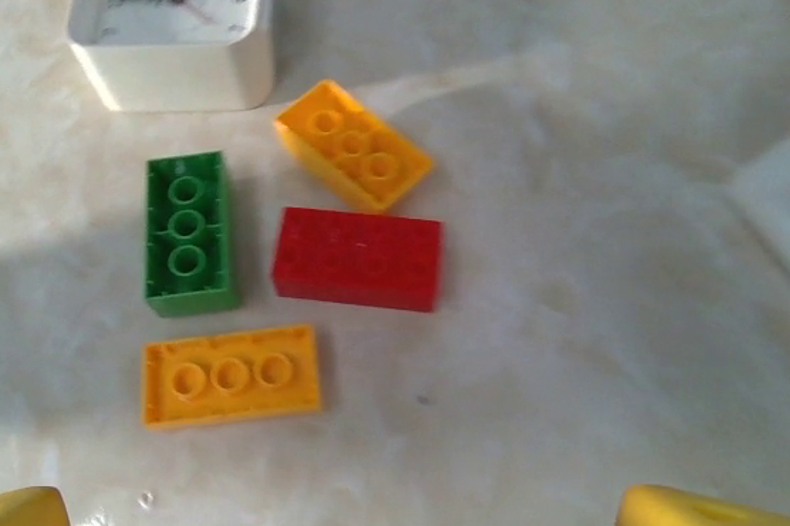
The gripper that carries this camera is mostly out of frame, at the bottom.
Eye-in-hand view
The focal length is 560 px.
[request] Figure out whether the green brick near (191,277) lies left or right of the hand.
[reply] left
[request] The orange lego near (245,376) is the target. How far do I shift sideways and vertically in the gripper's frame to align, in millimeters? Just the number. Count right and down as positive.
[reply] (-35, 40)
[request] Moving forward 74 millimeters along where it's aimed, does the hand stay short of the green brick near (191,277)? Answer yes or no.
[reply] yes
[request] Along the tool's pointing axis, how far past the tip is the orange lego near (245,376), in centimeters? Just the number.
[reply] 10
